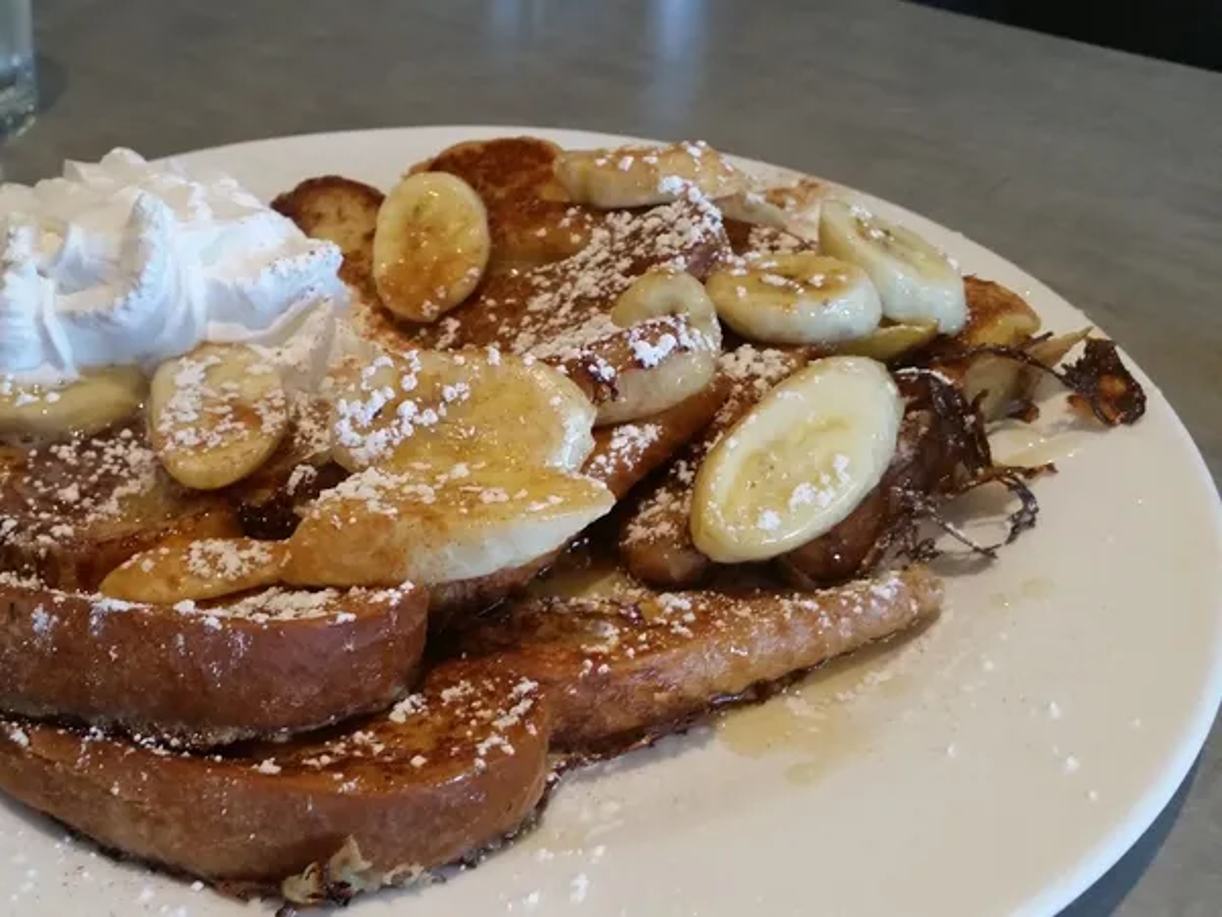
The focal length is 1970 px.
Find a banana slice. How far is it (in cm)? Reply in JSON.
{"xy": [438, 524], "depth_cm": 32.1}
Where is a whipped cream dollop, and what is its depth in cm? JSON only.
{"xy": [121, 272], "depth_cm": 40.1}
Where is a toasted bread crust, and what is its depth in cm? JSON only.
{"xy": [290, 787], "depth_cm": 30.2}
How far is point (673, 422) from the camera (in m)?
0.370
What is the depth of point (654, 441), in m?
0.367
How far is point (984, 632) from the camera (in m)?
0.346
